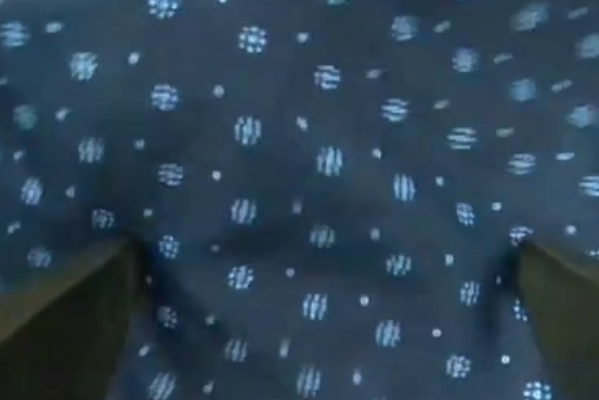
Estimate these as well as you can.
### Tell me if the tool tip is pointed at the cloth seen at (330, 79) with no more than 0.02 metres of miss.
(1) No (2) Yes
(1) No

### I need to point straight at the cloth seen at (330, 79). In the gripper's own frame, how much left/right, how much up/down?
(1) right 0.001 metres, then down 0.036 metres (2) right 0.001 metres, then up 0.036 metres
(2) right 0.001 metres, then up 0.036 metres

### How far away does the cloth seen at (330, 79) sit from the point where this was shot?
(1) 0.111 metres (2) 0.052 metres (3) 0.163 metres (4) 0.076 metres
(1) 0.111 metres

